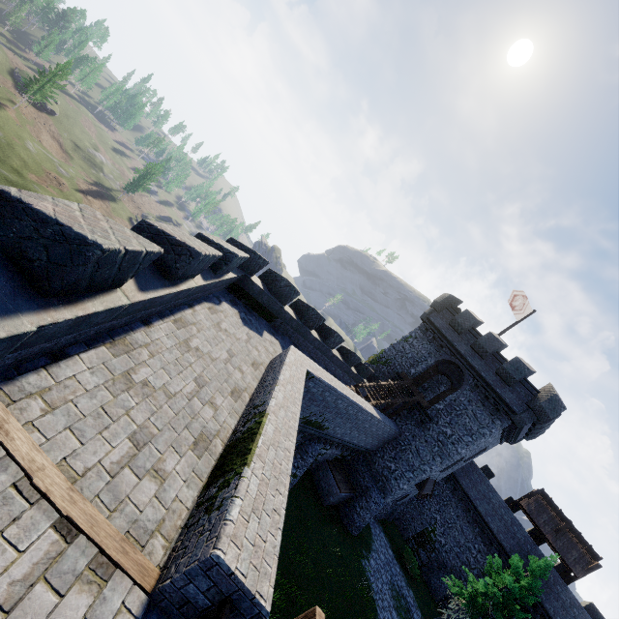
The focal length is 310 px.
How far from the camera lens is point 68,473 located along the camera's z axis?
11.7 feet

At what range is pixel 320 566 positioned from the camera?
1644 cm

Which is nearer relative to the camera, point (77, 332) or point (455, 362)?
point (77, 332)

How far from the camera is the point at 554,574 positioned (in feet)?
86.7

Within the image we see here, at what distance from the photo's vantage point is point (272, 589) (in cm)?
367

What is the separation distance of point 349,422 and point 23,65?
371ft

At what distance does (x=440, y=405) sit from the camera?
23.8m

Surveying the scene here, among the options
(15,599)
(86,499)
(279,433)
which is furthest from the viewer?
(279,433)

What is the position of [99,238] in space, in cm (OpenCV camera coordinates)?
(-233, -79, 343)

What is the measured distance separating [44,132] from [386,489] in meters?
95.1

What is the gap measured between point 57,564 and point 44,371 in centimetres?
221

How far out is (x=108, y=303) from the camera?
169 inches

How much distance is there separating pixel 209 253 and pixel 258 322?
727 centimetres

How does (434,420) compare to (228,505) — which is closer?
(228,505)

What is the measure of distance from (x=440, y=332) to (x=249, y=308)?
18.6 metres

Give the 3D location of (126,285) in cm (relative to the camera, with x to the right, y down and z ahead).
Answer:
(-290, -38, 490)

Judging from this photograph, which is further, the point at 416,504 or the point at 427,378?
the point at 416,504

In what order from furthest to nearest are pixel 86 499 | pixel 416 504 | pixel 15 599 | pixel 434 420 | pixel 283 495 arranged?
pixel 416 504, pixel 434 420, pixel 283 495, pixel 86 499, pixel 15 599

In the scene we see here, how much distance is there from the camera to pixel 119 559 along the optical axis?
3412 millimetres

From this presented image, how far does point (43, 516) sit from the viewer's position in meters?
3.12

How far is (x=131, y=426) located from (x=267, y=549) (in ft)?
8.60

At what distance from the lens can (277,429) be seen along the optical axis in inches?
249

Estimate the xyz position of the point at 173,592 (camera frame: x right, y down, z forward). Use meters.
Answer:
(-1.51, 3.14, 3.44)
